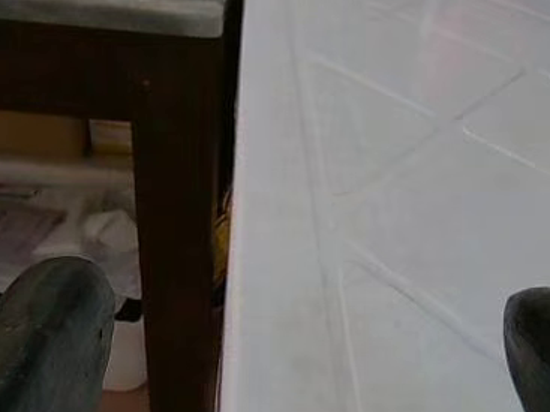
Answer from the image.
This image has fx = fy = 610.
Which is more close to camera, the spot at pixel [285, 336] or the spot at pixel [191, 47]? the spot at pixel [285, 336]
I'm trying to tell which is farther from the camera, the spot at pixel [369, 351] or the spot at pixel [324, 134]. the spot at pixel [324, 134]
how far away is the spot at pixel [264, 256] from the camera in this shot about 18.7 cm
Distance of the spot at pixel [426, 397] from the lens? about 14.5 cm
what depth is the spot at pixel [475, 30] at about 38.7 cm
